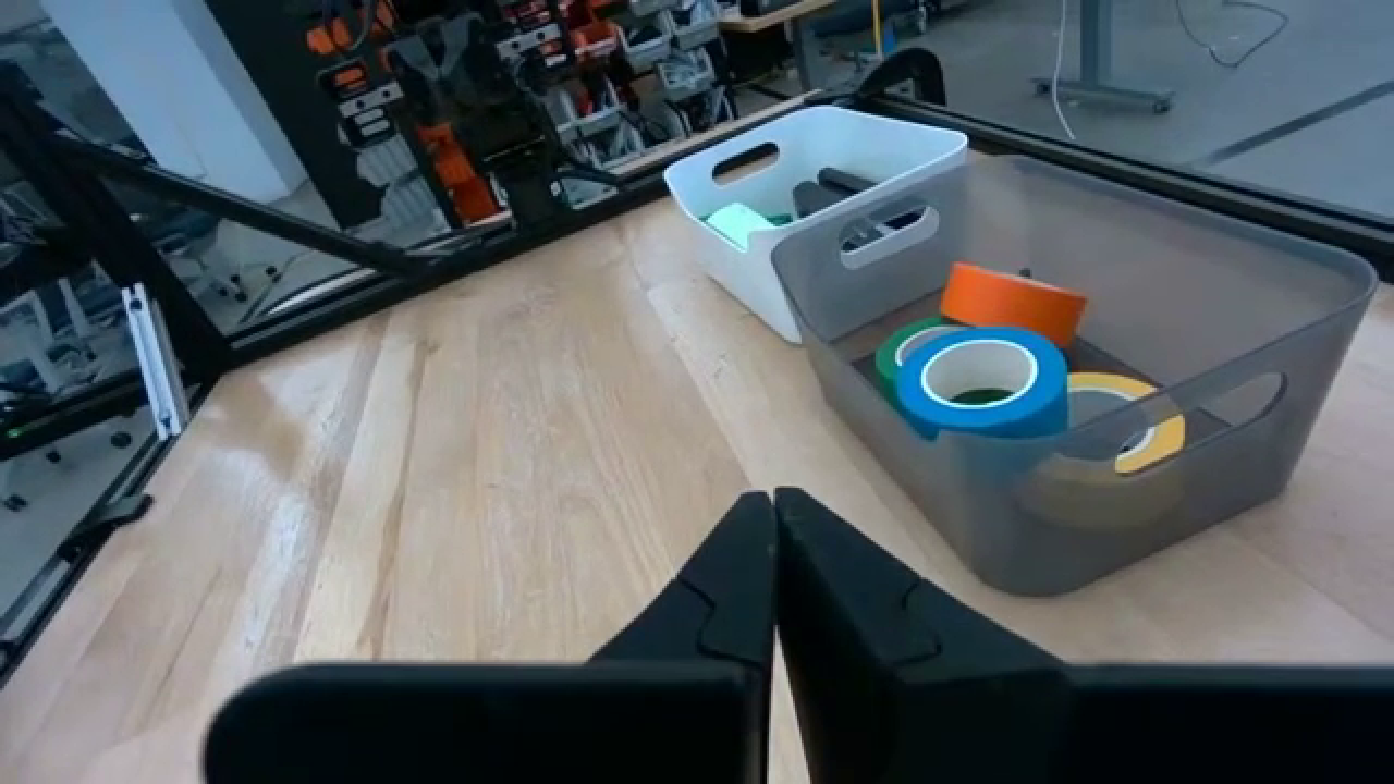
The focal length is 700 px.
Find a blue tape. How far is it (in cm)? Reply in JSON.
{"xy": [994, 358], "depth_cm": 27.3}
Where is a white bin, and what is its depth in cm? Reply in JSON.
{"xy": [894, 151], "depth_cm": 46.5}
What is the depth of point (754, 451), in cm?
35.6
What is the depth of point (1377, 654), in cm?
19.6
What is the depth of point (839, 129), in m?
0.519
